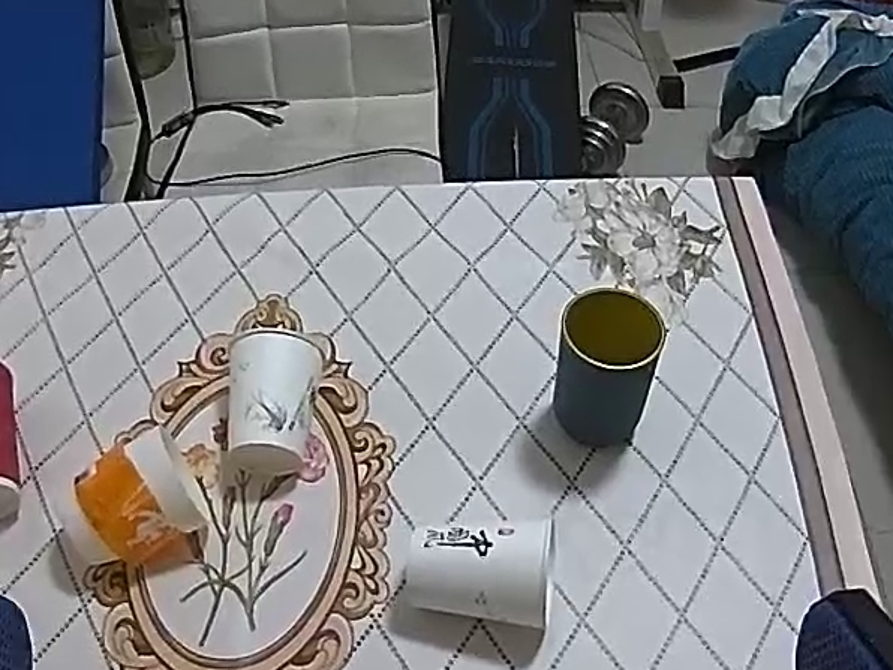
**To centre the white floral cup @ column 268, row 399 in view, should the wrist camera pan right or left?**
left

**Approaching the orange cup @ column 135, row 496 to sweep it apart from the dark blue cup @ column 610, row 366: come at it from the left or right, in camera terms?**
right

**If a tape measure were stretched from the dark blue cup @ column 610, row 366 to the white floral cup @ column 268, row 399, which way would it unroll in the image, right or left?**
left

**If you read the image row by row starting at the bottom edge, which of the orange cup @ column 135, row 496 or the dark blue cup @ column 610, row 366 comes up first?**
the orange cup

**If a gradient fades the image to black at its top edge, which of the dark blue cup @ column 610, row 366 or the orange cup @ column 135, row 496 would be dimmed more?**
the dark blue cup

